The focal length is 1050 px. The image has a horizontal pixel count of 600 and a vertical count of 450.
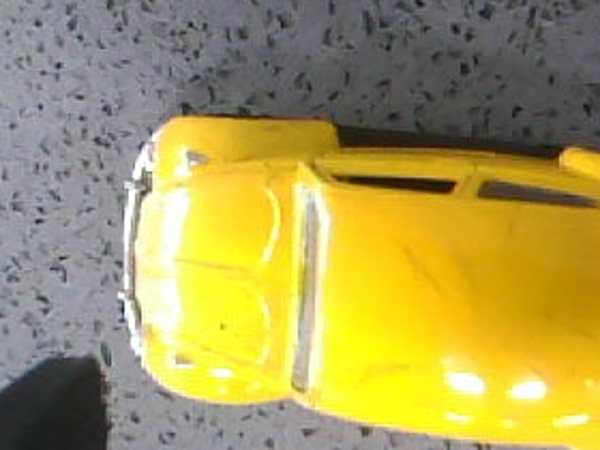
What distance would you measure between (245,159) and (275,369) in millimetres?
34

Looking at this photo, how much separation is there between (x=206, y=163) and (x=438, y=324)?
1.94 inches

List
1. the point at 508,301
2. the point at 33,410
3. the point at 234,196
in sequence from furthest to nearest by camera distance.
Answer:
the point at 234,196 → the point at 508,301 → the point at 33,410

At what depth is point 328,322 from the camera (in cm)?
15.5

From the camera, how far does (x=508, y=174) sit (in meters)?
0.15

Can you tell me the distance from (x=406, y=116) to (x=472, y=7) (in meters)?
0.02

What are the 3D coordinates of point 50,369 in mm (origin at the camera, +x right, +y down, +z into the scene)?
(-25, 15, 113)

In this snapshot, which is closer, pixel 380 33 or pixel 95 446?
pixel 95 446

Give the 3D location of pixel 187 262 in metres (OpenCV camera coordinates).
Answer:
(-0.018, 0.006, 0.170)

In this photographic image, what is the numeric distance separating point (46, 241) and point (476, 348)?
97 millimetres

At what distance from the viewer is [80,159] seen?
20.5cm

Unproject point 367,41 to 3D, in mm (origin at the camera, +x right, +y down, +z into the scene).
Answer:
(12, -32, 185)

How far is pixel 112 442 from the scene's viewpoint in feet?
0.69

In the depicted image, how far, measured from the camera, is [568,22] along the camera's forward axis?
0.568 ft

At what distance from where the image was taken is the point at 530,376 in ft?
0.48

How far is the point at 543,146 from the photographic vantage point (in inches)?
6.95

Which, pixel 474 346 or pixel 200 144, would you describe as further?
pixel 200 144

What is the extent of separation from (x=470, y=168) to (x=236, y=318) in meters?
0.04

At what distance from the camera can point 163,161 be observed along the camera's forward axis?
7.00 inches

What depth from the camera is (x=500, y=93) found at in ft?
0.58

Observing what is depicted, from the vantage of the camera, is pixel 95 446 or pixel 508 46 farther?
pixel 508 46

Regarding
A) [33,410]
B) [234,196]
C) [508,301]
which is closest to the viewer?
[33,410]

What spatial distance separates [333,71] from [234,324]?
0.05 metres
